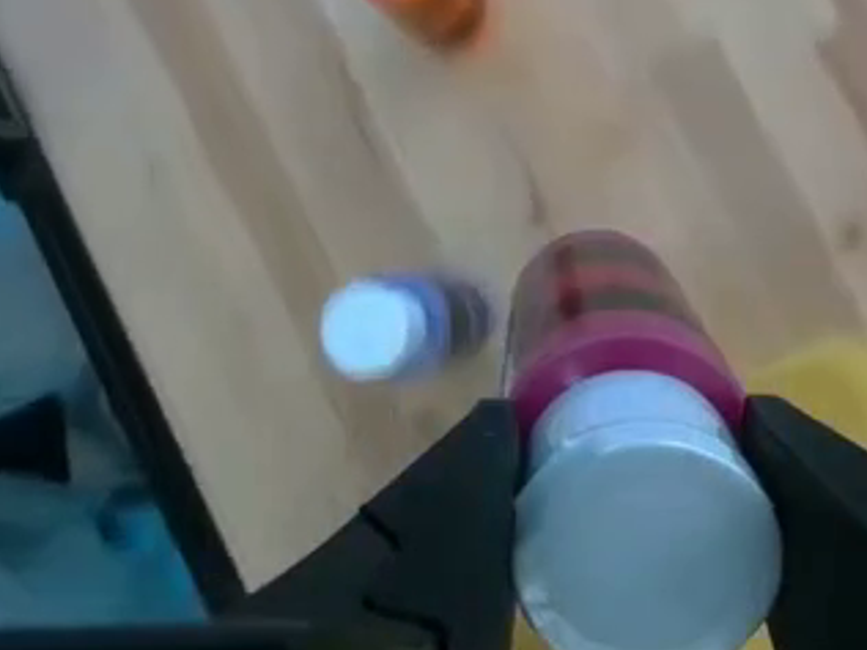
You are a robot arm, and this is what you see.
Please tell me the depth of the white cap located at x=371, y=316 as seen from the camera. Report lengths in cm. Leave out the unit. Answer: 26.2
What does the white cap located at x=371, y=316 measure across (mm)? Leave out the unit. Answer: 30
